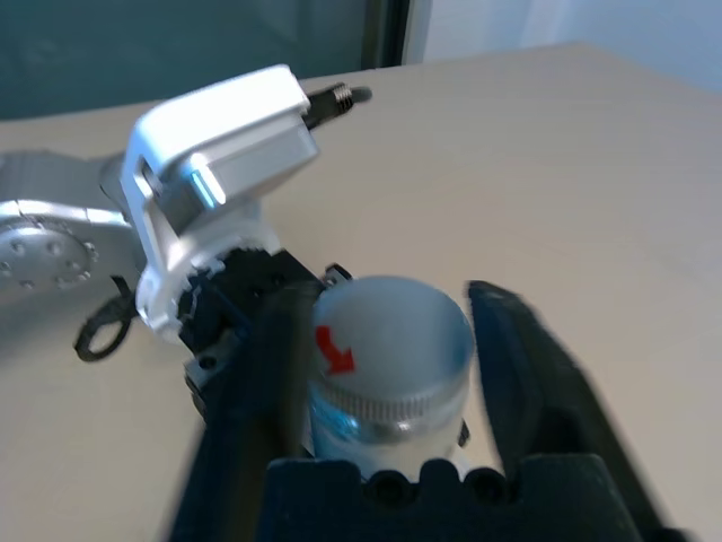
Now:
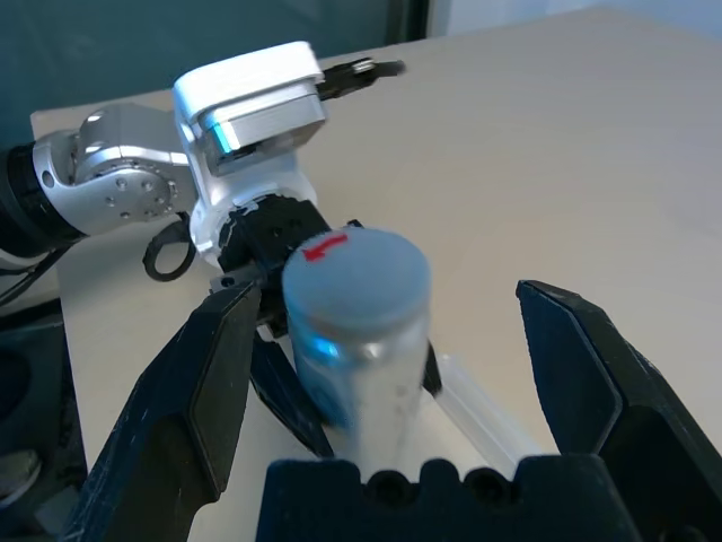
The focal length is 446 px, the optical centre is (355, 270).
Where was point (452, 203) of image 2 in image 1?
[432, 245]
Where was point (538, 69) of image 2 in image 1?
[518, 100]
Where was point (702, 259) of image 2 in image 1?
[695, 313]
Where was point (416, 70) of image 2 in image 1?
[394, 96]
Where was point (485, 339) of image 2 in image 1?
[470, 408]
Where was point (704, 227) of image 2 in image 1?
[694, 276]
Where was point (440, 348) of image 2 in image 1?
hidden
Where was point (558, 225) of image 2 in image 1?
[545, 271]
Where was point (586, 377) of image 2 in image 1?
on the gripper
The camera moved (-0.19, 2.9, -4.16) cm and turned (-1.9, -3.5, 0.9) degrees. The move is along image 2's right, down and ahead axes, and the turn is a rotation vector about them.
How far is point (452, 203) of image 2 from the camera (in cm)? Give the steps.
Match in image 1: (432, 245)
Lens distortion: small
Without the rotation = (432, 245) rotated by (1.9, 3.5, -0.9) degrees = (460, 228)
Parallax in y = 228 - 203 = 25 px
Pixels from centre = 228 - 270 = -42 px
Depth = (focal length * move down - pixels from centre * move ahead) / parallax = (446 * 2.9 - (-42) * (-4.16)) / 25 = (1293.4 - 174.72) / 25 = 1118.68 / 25 = 44.7 cm
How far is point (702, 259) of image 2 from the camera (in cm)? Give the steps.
Match in image 1: (695, 313)
Lens distortion: small
Without the rotation = (695, 313) rotated by (1.9, 3.5, -0.9) degrees = (740, 294)
Parallax in x = 740 - 702 = 38 px
Pixels from centre = 740 - 355 = 385 px
Depth = (focal length * move right - pixels from centre * move ahead) / parallax = (446 * (-0.19) - 385 * (-4.16)) / 38 = (-84.74 - (-1601.6)) / 38 = 1516.86 / 38 = 39.9 cm
